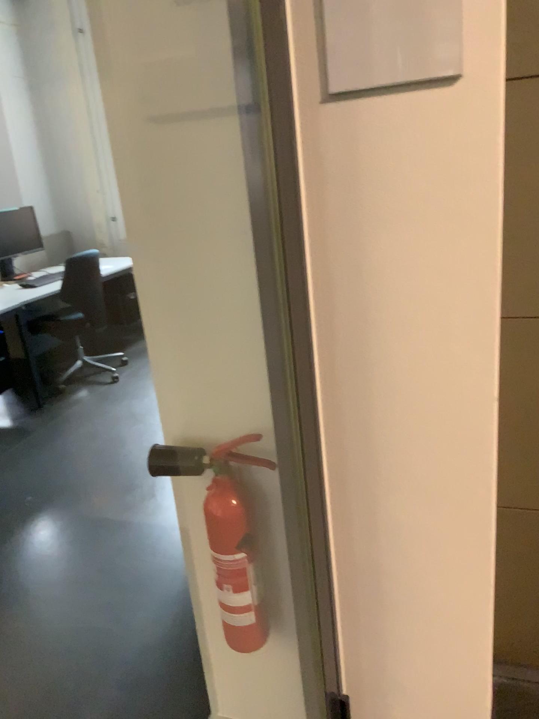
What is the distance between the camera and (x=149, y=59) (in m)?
1.08

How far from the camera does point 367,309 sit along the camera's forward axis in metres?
1.11

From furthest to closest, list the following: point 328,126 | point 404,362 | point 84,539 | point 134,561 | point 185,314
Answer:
1. point 84,539
2. point 134,561
3. point 185,314
4. point 404,362
5. point 328,126

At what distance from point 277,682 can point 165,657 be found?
1.83 ft

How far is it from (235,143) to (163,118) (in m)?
0.15

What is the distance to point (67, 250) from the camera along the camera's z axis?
2.32m

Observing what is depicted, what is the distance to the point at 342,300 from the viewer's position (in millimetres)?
1116

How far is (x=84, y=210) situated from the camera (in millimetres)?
2225

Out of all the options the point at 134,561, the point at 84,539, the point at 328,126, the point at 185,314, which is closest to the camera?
the point at 328,126

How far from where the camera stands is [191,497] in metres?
1.38

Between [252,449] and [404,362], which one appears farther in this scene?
[252,449]

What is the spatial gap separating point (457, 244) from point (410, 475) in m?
0.46

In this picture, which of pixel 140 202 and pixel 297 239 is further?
pixel 140 202

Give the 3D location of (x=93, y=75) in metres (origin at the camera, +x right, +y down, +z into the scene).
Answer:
(-0.60, -0.95, 2.06)

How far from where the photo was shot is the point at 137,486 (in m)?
2.69

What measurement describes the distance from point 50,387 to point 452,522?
1888mm

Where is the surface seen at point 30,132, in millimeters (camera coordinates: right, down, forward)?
(-860, -795, 2176)

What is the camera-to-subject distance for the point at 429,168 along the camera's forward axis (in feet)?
3.25

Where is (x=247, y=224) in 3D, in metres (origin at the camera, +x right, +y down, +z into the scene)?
(-0.04, -0.24, 1.12)

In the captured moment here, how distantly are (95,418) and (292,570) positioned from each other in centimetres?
151

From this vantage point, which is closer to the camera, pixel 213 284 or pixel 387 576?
pixel 213 284

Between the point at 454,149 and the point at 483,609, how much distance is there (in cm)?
92

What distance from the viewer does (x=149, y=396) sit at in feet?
7.96
